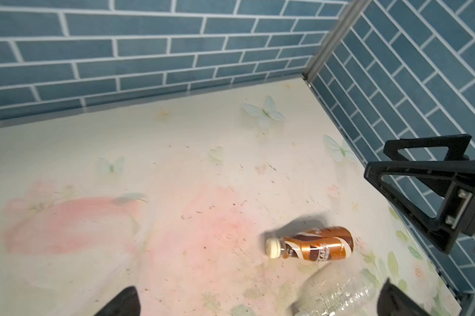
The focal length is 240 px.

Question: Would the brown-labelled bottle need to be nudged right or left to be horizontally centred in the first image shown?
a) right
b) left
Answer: b

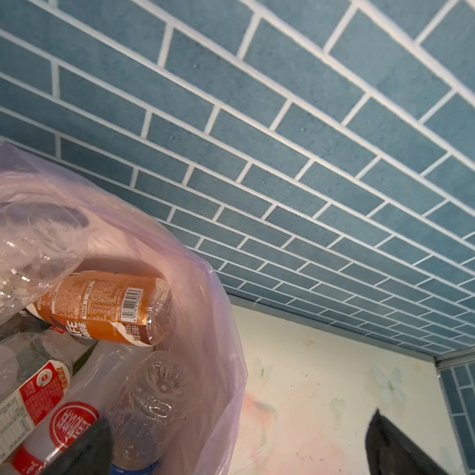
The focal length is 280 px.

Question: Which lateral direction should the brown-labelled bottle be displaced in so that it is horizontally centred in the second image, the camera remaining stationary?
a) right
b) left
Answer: a

